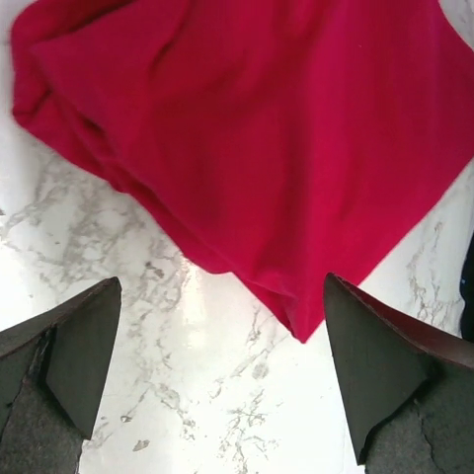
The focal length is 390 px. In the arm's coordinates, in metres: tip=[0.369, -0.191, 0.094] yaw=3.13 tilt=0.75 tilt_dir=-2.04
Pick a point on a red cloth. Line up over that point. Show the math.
Red cloth: pixel (285, 133)
Going straight down, the gripper lands at: (176, 249)
Error right in the picture ≈ 0.054 m
Error up in the picture ≈ 0.060 m
Picture right, in the arm's axes = (cos(yaw), sin(yaw)) = (cos(3.13), sin(3.13)) = (-1.000, 0.012)
Picture up, in the arm's axes = (-sin(yaw), cos(yaw)) = (-0.012, -1.000)
Move = error right · picture right + error up · picture up = 0.054 · (-1.000, 0.012) + 0.060 · (-0.012, -1.000) = (-0.055, -0.059) m
Goal = tip + move = (0.369, -0.191) + (-0.055, -0.059) = (0.314, -0.250) m
Distance to move = √((-0.055)² + (-0.059)²) = 0.081 m
Lined up before the move (within 0.02 m)? 0.081 ≥ 0.02, so no
